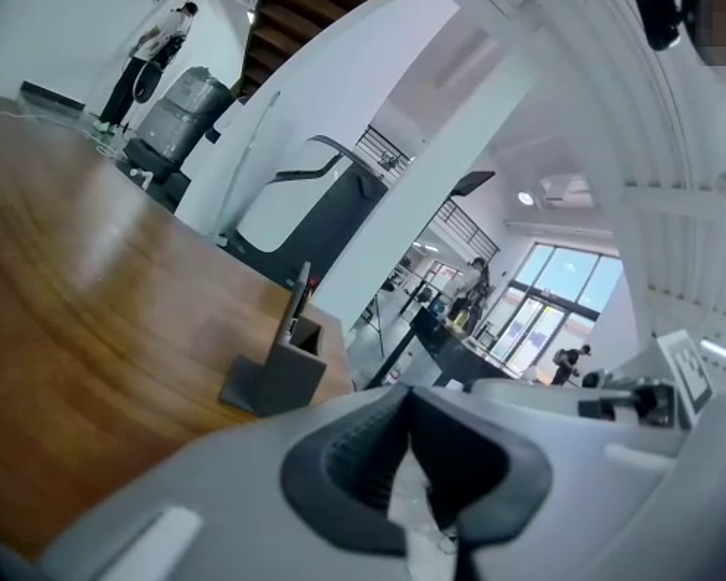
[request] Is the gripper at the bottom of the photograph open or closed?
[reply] The gripper's dark fingers meet at their tips, so it appears to be closed.
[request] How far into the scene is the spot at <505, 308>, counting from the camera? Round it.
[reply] around 6.2 meters
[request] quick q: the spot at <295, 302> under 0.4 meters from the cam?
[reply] yes
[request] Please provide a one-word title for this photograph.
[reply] Workspace
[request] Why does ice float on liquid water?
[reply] Ice floats because it is less dense than liquid water.
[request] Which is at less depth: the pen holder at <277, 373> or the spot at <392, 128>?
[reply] the pen holder at <277, 373>
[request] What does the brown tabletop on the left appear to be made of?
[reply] Polished wood or wood laminate
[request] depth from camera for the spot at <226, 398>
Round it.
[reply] around 0.2 meters
